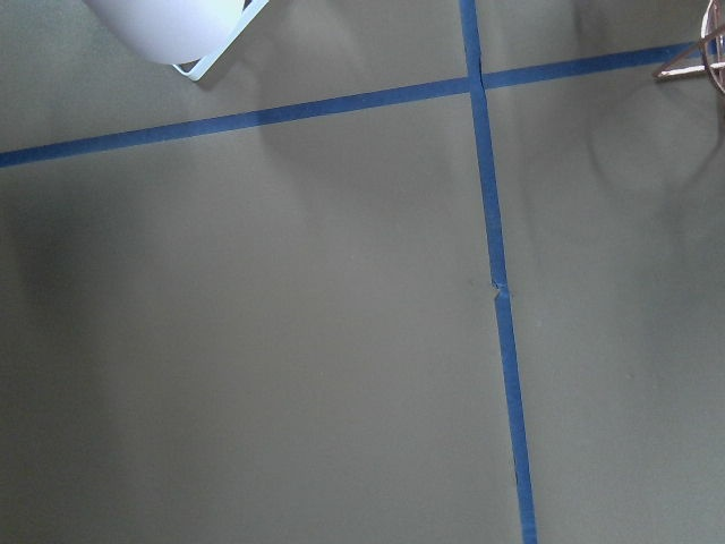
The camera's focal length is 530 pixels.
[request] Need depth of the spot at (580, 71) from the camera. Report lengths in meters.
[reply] 0.330 m.
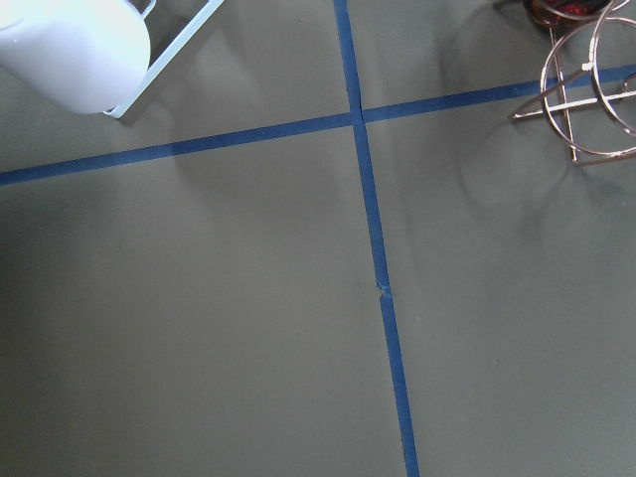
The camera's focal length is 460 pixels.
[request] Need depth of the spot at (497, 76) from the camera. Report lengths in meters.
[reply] 0.344 m.
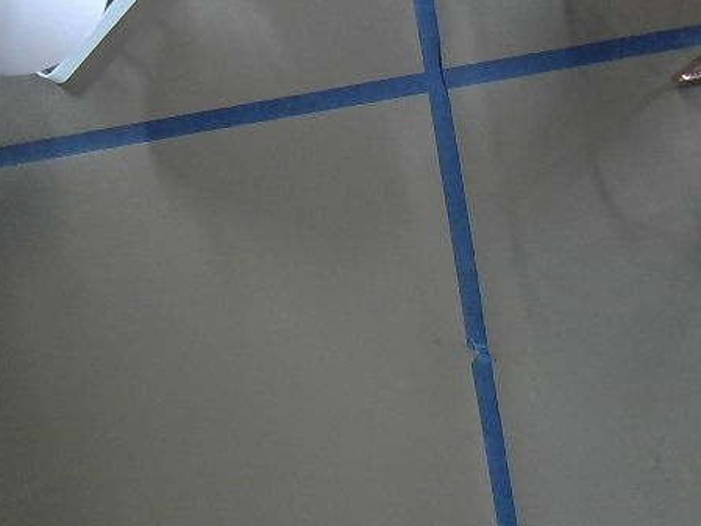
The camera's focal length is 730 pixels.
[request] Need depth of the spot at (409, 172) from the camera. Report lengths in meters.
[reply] 0.352 m.
